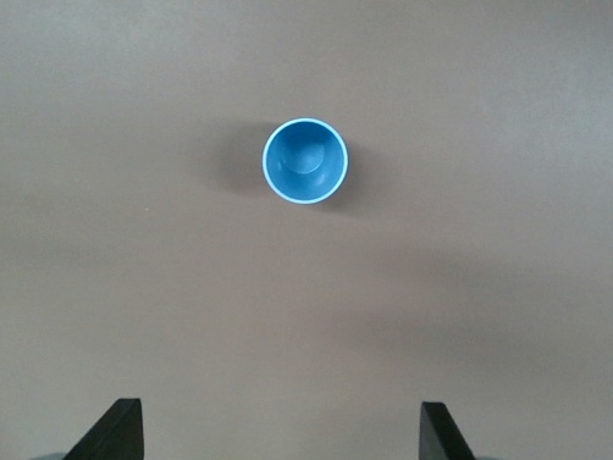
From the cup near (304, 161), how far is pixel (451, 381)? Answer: roughly 33.4 cm
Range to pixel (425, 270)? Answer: roughly 56.5 cm
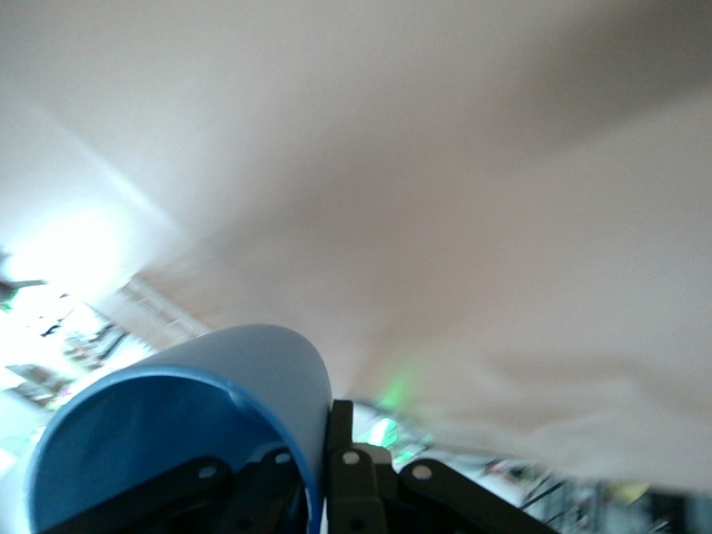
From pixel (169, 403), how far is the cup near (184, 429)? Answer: roughly 1.3 cm
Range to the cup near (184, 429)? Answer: roughly 17.3 cm
